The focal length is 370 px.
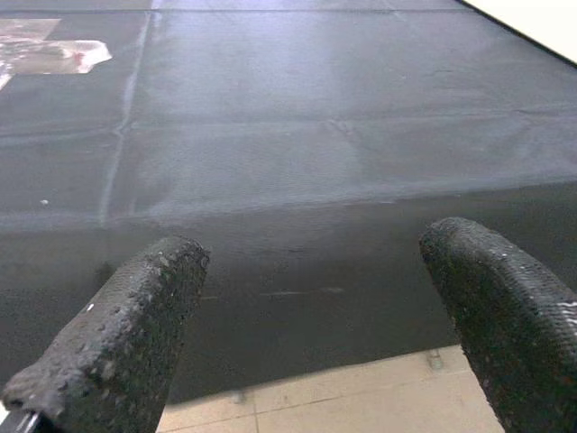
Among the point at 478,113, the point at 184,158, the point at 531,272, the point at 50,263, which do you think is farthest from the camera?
the point at 478,113

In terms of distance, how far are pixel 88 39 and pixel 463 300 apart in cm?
42.5

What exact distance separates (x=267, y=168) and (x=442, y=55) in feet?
0.866

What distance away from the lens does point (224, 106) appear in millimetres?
287

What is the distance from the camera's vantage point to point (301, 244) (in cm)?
21.2

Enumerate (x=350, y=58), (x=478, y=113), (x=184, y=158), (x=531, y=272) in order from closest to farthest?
(x=531, y=272)
(x=184, y=158)
(x=478, y=113)
(x=350, y=58)

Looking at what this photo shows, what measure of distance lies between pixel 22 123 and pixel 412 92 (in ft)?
1.003

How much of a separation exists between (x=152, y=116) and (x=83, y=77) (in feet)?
0.311

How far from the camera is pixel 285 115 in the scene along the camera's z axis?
283 mm

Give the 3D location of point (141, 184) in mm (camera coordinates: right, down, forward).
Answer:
(-91, -18, 220)

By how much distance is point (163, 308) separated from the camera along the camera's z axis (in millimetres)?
73

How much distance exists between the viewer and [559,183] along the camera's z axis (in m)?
0.240

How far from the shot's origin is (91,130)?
0.258 meters

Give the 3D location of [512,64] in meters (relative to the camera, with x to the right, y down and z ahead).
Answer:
(0.223, -0.152, 0.373)

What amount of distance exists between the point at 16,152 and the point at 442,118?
304 mm

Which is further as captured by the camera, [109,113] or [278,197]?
[109,113]

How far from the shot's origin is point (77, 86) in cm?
30.1

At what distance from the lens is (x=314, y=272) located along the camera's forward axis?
0.217 meters

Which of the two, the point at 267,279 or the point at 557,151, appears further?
the point at 557,151

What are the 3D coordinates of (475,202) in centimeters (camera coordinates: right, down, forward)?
(11.4, -0.7, 22.9)

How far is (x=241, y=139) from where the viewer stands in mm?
258

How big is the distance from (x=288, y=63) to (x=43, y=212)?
9.70 inches

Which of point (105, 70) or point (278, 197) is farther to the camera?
point (105, 70)
